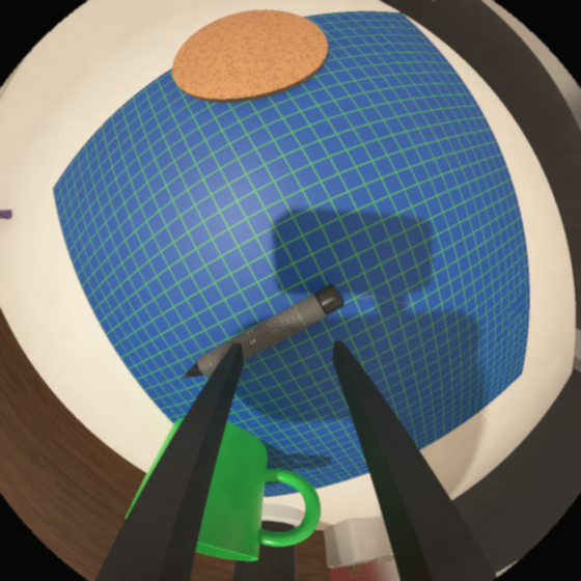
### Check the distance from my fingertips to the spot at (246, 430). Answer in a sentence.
I'd put it at 0.083 m.

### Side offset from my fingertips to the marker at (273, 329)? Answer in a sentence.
That's 0.006 m to the left.

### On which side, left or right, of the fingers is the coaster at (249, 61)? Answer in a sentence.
The answer is left.

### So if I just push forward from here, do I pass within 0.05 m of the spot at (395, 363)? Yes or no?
no

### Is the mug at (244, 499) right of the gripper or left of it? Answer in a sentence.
Pretty sure it's left.

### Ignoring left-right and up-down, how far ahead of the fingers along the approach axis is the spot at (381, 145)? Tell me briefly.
Approximately 0.017 m.

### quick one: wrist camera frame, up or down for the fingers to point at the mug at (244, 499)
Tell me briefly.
Direction: down.

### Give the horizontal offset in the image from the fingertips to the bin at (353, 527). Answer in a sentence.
That's 0.091 m to the right.

